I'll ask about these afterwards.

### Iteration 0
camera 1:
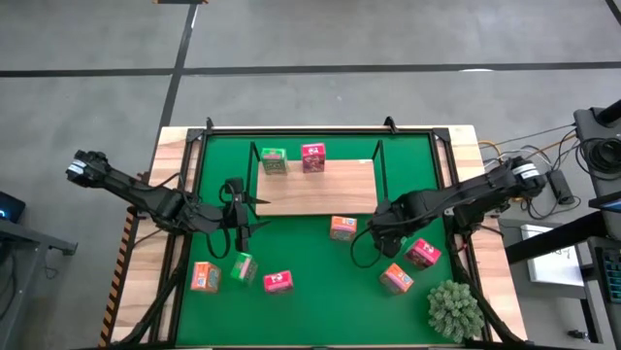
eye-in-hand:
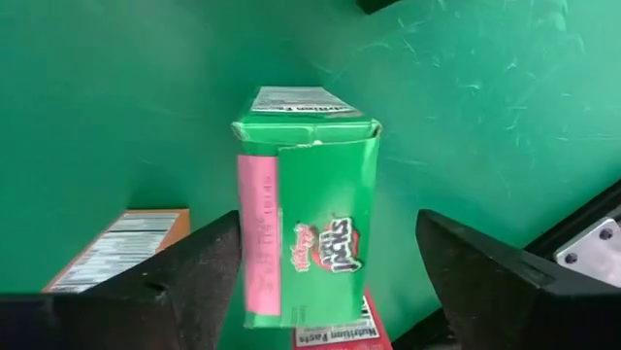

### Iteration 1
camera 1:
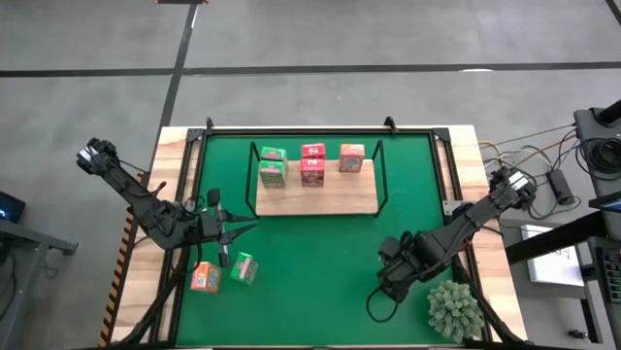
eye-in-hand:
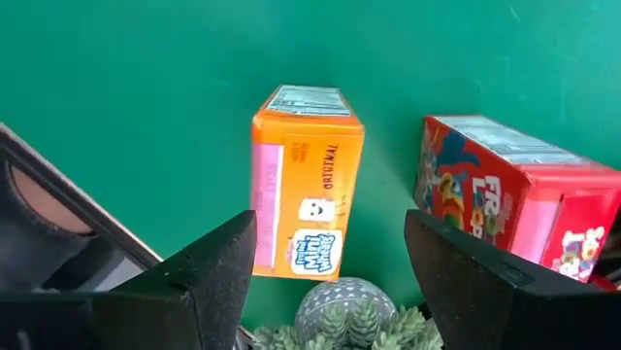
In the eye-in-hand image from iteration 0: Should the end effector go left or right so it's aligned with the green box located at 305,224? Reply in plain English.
It's left for the green box located at 305,224.
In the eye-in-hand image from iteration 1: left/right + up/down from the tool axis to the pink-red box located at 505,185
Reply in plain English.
77mm right and 3mm up in the gripper frame.
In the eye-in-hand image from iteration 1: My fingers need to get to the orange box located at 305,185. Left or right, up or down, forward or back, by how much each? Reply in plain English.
12mm left, 8mm up and 22mm forward to get there.
